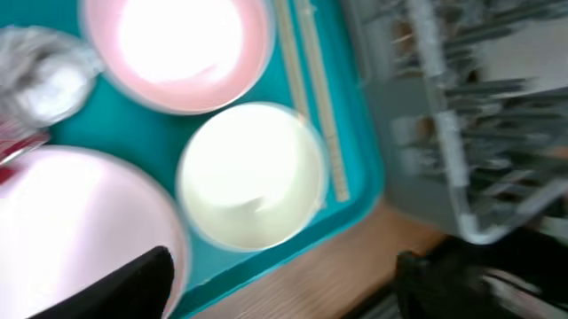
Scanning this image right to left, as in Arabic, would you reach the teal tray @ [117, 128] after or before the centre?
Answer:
after
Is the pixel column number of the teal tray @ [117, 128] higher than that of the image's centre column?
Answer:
no
